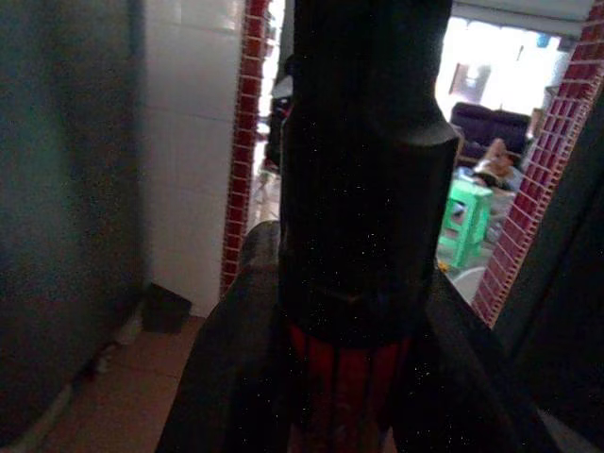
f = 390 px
Between the point at [328, 353] and the point at [251, 136], what's closest to the camera? point at [328, 353]
What depth would a depth sensor at the camera report for the point at [316, 341]? (in centimeters) Round it. 6
Depth reading at the red handle at [344, 373]? (in centimeters) Round it. 6
Is the gap between the camera and the point at [360, 436] smaller than 14 centimeters? Yes.
How far off is the point at [96, 406] from the point at [316, 341]? (in centimeters) Round it. 109
What is the distance between the camera and the point at [150, 58]? (in centimeters) Round it. 98
